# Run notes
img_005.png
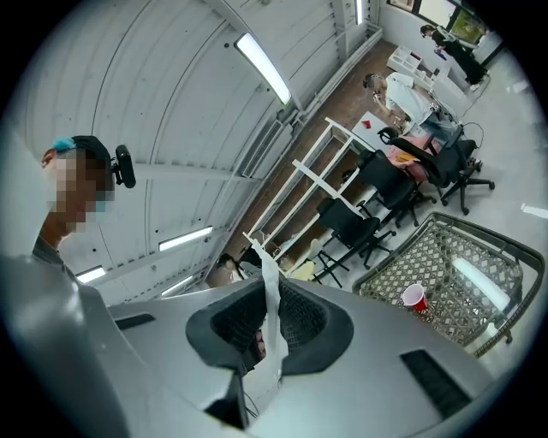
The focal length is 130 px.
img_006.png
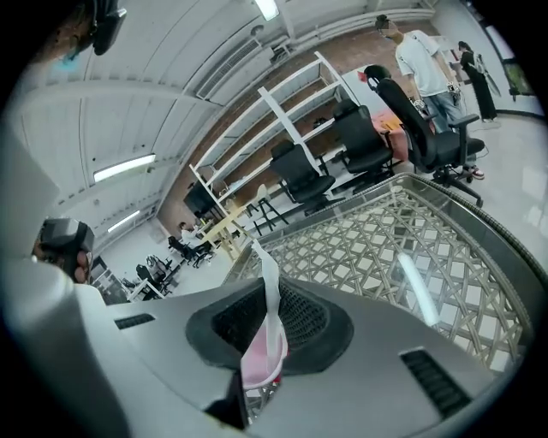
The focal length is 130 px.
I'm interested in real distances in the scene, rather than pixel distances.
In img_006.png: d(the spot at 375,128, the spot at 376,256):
1.70 metres
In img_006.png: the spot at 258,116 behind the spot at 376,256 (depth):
1.78 metres
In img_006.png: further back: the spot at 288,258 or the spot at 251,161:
The spot at 251,161
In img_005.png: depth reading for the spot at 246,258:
3.33 metres
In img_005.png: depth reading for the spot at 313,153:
2.15 metres
